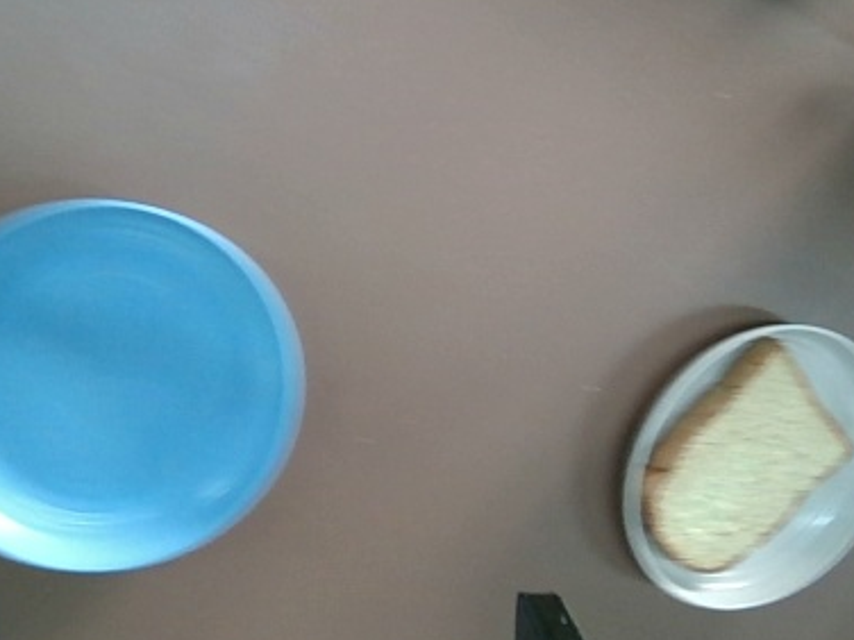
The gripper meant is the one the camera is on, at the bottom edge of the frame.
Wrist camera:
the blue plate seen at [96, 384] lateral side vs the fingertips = left
